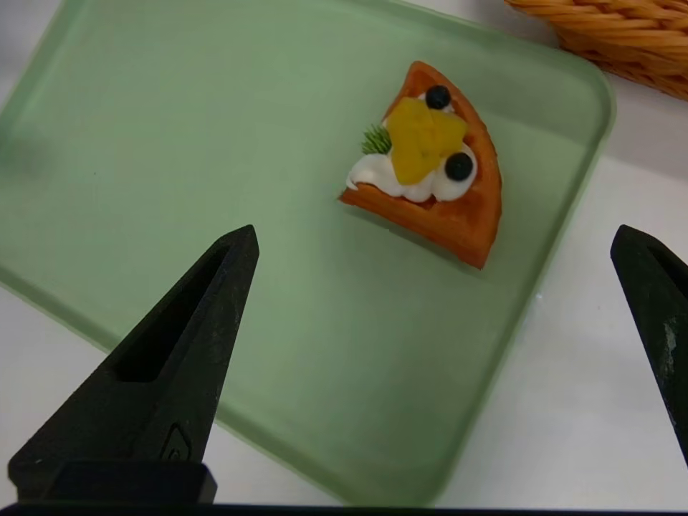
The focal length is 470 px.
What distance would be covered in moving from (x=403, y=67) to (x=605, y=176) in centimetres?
13.6

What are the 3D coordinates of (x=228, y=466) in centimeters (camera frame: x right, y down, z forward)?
(-6.4, 11.8, 27.0)

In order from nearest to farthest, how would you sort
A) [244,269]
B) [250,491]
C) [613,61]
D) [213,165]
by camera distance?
[244,269] → [613,61] → [250,491] → [213,165]

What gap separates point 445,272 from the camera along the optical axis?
0.831 ft

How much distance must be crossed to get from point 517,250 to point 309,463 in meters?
0.162

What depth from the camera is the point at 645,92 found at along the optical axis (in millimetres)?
242

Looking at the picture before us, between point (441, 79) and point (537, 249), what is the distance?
10.3cm

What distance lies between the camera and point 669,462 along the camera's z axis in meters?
0.207

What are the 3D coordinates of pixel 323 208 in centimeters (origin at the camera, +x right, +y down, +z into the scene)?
(-1.1, -2.9, 28.1)

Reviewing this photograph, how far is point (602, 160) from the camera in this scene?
0.242 meters

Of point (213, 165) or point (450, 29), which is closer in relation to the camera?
point (450, 29)

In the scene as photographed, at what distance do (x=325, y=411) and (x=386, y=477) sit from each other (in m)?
0.048

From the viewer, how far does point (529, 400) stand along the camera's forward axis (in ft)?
0.755

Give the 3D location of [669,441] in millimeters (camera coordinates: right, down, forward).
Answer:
(157, 89, 208)

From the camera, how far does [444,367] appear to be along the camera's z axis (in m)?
0.244

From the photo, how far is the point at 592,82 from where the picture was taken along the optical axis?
0.246 metres

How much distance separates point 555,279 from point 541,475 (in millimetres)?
100

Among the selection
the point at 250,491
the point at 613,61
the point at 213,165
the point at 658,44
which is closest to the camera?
the point at 658,44

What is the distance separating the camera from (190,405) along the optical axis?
0.272ft

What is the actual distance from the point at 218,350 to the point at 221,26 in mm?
300

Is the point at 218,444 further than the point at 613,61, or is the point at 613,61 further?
the point at 218,444

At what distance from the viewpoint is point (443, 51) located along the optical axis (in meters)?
0.279

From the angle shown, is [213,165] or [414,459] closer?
[414,459]
